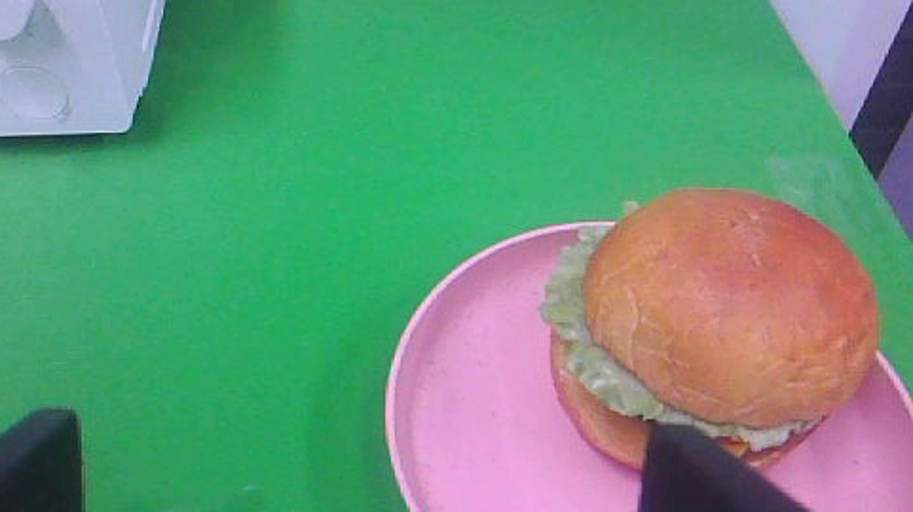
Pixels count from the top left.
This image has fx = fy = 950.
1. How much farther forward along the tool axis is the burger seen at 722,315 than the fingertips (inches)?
~7 in.
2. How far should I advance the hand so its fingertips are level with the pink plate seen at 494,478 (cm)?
~21 cm.
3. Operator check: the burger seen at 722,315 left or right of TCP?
Right.
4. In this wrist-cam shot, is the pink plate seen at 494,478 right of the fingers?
Yes.
